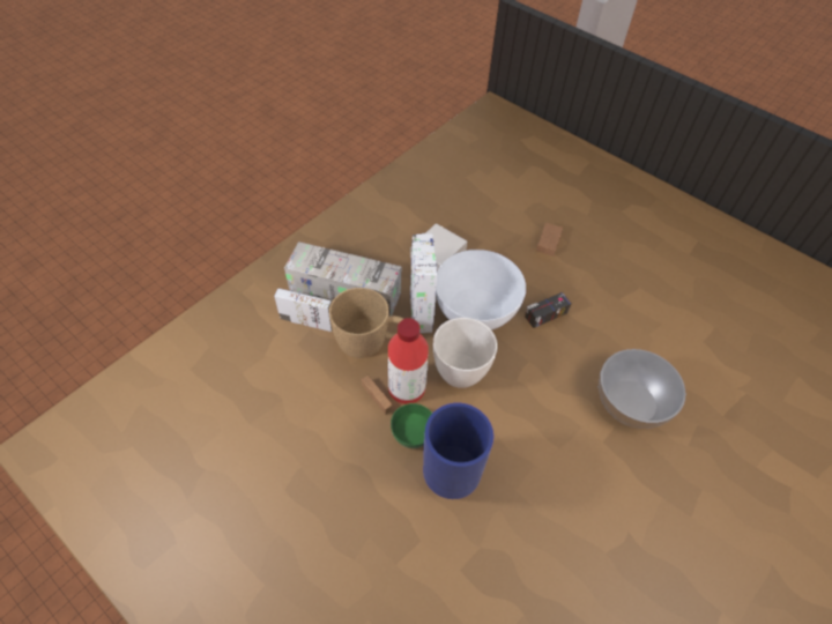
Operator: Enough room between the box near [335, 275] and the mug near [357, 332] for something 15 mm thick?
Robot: No.
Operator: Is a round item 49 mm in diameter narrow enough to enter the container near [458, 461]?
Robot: Yes.
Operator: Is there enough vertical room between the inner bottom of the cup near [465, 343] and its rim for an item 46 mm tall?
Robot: Yes.
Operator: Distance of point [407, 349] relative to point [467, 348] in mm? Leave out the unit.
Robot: 174
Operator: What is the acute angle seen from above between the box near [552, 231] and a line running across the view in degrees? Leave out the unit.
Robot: 69
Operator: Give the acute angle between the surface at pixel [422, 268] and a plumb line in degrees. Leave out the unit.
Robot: 89
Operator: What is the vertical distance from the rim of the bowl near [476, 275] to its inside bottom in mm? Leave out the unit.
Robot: 67
